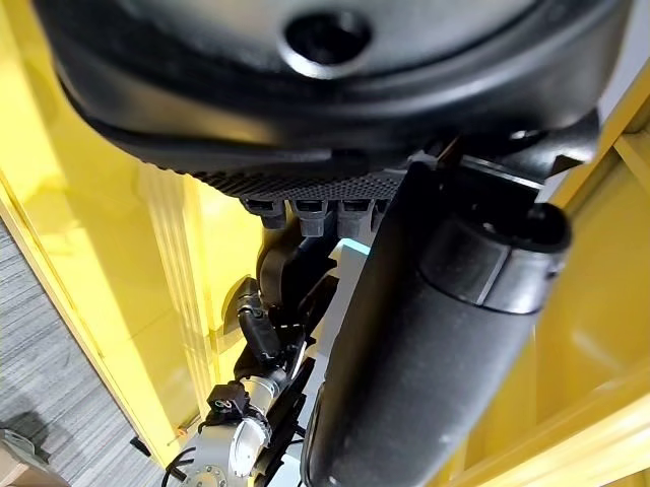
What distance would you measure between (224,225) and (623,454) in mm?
395

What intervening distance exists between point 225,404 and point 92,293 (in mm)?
548

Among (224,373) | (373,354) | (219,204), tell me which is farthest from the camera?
(224,373)

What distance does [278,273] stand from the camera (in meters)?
0.408

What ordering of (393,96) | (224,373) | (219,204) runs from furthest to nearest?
(224,373), (219,204), (393,96)

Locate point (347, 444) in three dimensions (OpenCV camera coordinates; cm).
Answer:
(0.2, 4.8, 7.8)

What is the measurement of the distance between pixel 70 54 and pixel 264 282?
0.392m

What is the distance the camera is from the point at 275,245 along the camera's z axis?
420 millimetres

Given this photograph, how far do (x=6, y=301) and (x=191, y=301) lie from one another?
70.1 centimetres

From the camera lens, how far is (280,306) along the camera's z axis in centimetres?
43.3

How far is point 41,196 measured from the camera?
1.722 ft

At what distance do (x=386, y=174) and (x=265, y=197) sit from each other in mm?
46

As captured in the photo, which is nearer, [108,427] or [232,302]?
[232,302]

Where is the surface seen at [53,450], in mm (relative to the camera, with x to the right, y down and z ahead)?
(-920, 623, 959)

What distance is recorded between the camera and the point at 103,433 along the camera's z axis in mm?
1084

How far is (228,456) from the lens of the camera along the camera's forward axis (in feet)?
0.988

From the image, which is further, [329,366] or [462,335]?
[329,366]

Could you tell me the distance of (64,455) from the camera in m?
0.997

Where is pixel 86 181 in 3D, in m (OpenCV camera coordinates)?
(-0.473, -0.139, 0.568)

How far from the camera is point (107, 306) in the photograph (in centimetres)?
70.7

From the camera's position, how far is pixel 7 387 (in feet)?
2.566

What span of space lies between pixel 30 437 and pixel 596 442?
4.427ft

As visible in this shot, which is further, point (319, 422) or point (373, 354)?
point (319, 422)
